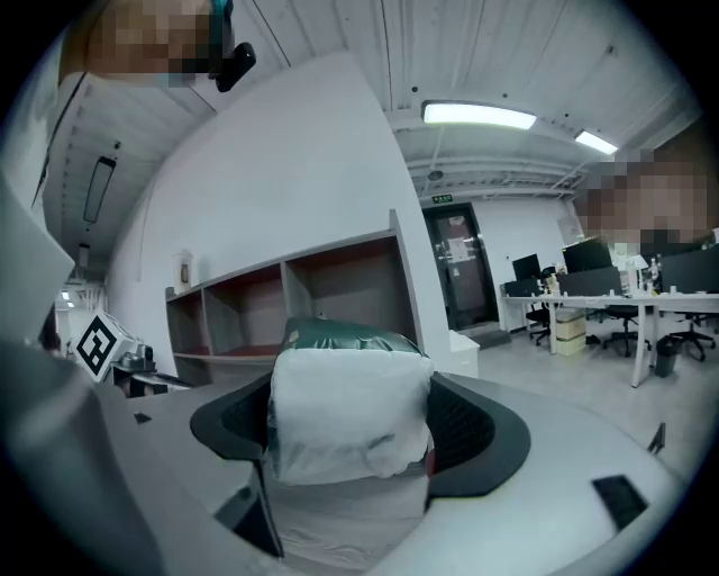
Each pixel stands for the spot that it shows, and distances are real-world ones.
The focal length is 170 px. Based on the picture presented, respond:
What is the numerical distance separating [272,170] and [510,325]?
11.830 feet

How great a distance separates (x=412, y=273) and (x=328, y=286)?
0.757 feet

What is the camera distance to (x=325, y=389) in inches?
2.64

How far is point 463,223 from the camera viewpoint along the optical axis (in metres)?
2.619

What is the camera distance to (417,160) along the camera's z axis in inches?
73.62

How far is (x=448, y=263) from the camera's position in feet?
8.633

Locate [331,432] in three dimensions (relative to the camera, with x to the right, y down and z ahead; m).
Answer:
(-0.013, 0.068, 0.065)

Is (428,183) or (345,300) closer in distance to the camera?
(345,300)

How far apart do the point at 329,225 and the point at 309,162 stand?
26.9 cm

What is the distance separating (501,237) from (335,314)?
346.6 cm

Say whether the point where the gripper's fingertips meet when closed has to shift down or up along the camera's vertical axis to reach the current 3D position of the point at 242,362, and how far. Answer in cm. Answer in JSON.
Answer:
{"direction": "down", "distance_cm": 14.1}

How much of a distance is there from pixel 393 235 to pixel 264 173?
581mm

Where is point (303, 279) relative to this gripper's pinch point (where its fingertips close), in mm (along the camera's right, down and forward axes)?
(-136, -75, 323)

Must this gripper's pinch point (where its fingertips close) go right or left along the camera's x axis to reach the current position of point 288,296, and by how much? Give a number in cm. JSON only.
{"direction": "left", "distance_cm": 14.4}

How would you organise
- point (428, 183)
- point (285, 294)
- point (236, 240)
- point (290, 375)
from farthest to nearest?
point (428, 183)
point (236, 240)
point (285, 294)
point (290, 375)

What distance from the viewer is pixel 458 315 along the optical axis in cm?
255.8

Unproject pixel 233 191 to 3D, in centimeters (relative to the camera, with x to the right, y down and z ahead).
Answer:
(-51.7, -39.5, 54.9)

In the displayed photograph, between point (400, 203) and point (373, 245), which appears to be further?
point (400, 203)

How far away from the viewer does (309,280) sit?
46.7cm

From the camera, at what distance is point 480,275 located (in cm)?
252.9

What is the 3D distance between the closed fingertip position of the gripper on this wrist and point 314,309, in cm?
36.4

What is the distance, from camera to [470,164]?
1917mm

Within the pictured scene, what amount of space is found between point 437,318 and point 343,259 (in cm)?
28.7

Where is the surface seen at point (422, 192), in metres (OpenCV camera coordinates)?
(1.087, -1.609, 2.560)

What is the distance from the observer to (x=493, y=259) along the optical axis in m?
2.486

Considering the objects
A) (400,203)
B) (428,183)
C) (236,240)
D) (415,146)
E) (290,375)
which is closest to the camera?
(290,375)

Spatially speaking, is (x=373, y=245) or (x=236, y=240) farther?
(x=236, y=240)
